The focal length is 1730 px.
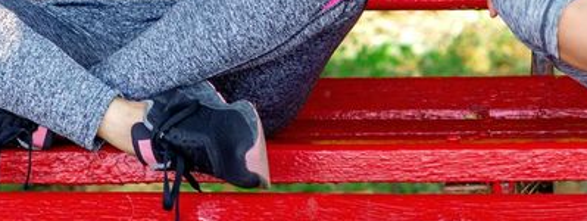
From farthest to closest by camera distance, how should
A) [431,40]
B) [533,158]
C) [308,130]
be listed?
[431,40], [308,130], [533,158]

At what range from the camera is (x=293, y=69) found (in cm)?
265

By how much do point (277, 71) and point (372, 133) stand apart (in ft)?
0.87

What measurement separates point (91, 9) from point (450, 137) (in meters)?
0.65

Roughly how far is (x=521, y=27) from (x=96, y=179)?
26.3 inches

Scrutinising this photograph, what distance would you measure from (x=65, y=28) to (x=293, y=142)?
1.35ft

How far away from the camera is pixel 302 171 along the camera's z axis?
2457 millimetres

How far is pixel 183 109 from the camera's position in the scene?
95.8 inches

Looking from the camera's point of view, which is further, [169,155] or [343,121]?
[343,121]

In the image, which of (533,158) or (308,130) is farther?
(308,130)

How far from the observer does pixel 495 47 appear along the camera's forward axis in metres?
5.56

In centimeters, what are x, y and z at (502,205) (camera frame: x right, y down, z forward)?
(29, 13, 240)

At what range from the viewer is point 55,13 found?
9.33ft

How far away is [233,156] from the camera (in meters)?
2.36

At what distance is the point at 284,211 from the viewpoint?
2.43 m

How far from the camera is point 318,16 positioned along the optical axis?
2.51 metres

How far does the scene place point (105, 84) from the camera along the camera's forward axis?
2.51 m

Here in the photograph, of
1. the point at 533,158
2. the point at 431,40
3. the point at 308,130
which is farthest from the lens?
the point at 431,40

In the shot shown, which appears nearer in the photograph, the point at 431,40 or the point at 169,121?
the point at 169,121

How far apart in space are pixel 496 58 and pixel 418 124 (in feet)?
8.33

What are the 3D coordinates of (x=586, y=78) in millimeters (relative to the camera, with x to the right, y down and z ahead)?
(463, -50, 2710)

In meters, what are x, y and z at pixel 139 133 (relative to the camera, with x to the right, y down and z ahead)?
(-0.21, 0.03, 2.43)

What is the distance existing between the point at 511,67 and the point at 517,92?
7.49 feet
